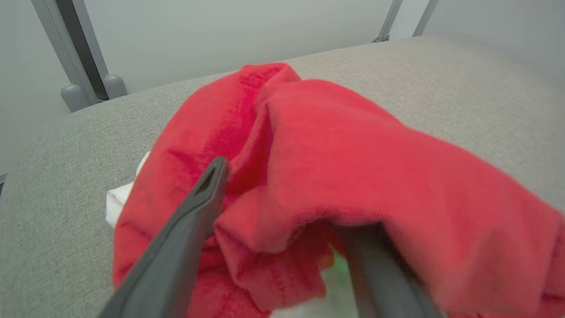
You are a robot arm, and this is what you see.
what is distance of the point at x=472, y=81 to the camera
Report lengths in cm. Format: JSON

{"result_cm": 37.8}

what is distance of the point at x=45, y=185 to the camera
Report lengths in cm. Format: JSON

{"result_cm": 18.9}

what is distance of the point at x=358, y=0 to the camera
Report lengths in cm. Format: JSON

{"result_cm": 79.2}

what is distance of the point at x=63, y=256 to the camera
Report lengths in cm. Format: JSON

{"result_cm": 15.1}

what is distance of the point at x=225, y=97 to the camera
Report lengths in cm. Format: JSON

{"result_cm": 12.7}

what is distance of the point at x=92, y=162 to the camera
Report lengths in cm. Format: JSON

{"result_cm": 20.2}

